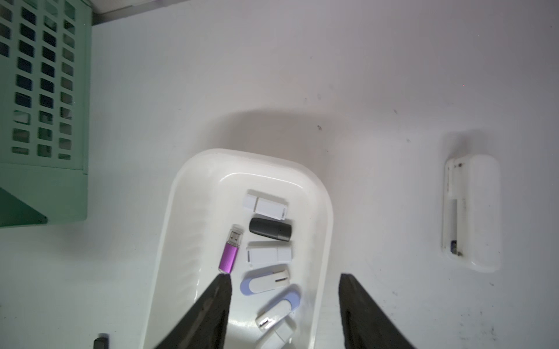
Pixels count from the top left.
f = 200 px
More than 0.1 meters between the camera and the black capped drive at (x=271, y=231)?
Yes
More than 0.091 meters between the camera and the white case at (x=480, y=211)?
Yes
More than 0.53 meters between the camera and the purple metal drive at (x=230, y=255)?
No
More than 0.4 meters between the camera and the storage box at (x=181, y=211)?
No
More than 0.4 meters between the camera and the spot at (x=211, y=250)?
No
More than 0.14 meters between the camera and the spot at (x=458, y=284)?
Yes
